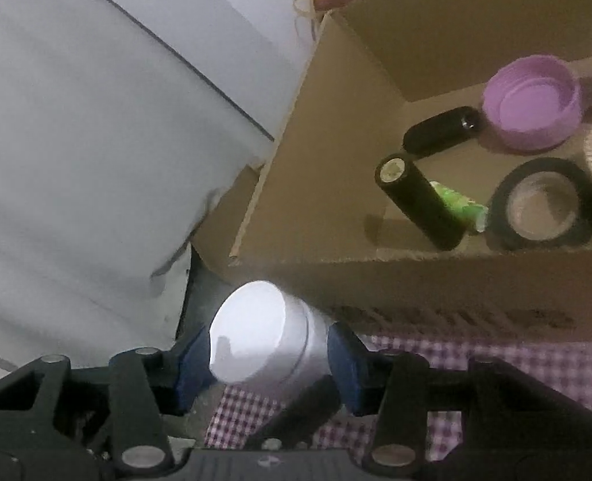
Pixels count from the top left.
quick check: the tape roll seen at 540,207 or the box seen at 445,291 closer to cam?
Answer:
The box
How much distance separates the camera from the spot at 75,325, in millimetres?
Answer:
Approx. 981 millimetres
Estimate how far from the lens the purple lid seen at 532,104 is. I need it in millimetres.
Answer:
Approx. 253 millimetres
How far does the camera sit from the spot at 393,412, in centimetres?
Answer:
Approx. 7.2 centimetres
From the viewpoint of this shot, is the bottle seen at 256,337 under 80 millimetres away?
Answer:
No
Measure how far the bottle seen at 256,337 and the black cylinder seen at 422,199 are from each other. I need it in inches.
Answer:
Approx. 4.5 inches
